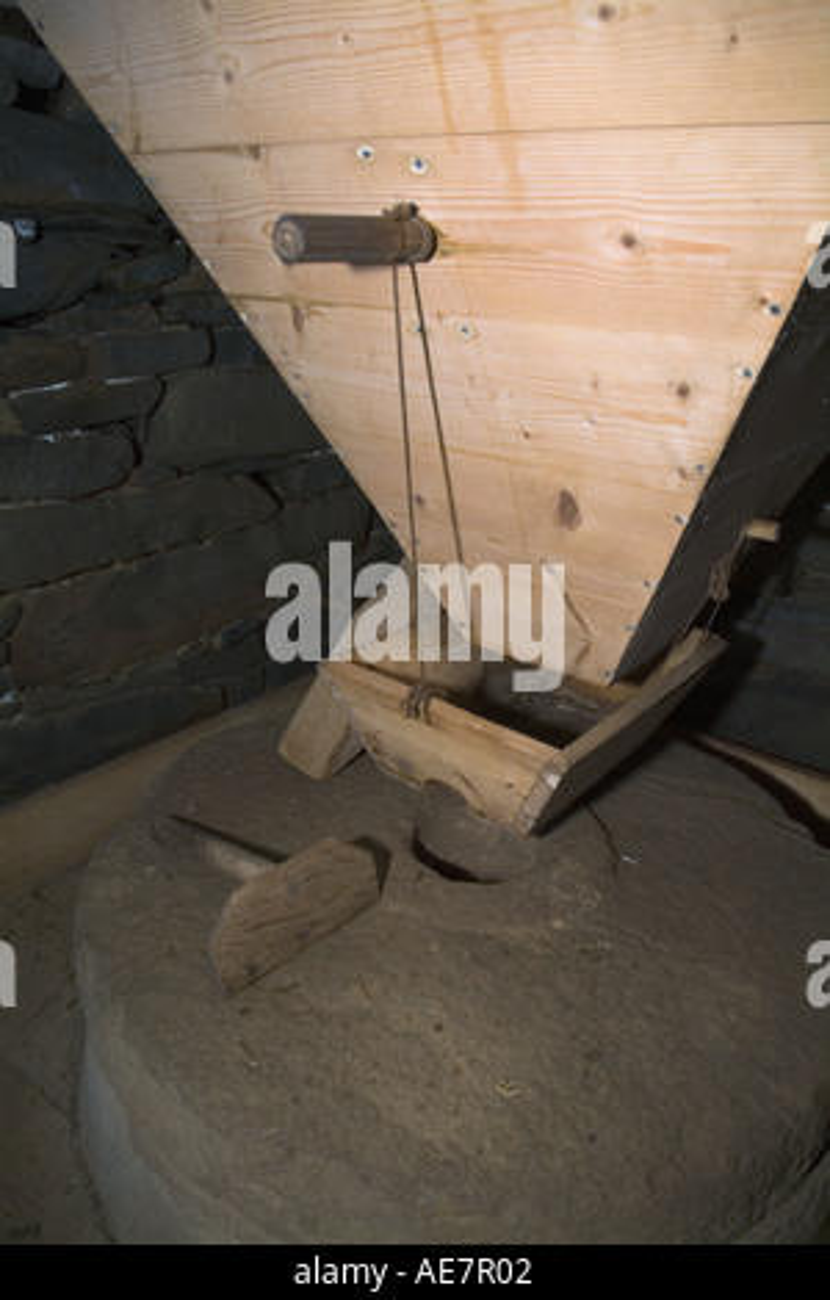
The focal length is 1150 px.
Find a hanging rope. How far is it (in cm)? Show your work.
Location: (421, 690)
Edge pixels: (410, 264), (427, 717)
Apparent span = sqrt((427 - 410)^2 + (717 - 264)^2) = 453 px
Real span ≈ 43.7 cm
Distance from the camera = focal length * real span / apparent span = 1150 * 43.7 / 453 = 110.9 cm
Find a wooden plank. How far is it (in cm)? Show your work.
Location: (441, 742)
Edge pixels: (322, 670), (529, 789)
Apparent span = sqrt((529 - 322)^2 + (789 - 670)^2) = 239 px
Real span ≈ 23.0 cm
Distance from the camera = focal length * real span / apparent span = 1150 * 23.0 / 239 = 110.7 cm
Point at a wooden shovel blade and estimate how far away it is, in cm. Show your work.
Location: (291, 911)
Edge pixels: (214, 966), (369, 853)
Apparent span = sqrt((369 - 214)^2 + (966 - 853)^2) = 192 px
Real span ≈ 17.5 cm
Distance from the camera = focal length * real span / apparent span = 1150 * 17.5 / 192 = 104.8 cm
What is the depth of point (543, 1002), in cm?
103.5
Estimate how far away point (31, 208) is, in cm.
123.7
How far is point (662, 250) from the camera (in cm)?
81.1
